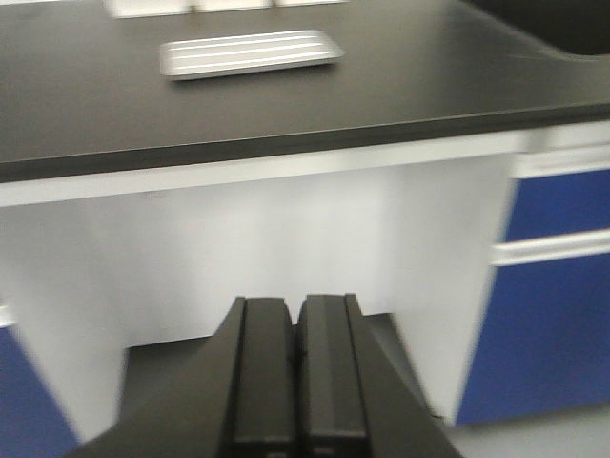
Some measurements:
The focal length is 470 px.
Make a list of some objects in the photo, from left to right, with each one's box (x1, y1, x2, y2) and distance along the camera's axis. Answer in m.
1. silver metal tray: [160, 31, 344, 79], 0.656 m
2. blue cabinet: [457, 254, 610, 424], 0.796 m
3. blue cabinet: [505, 170, 610, 241], 0.626 m

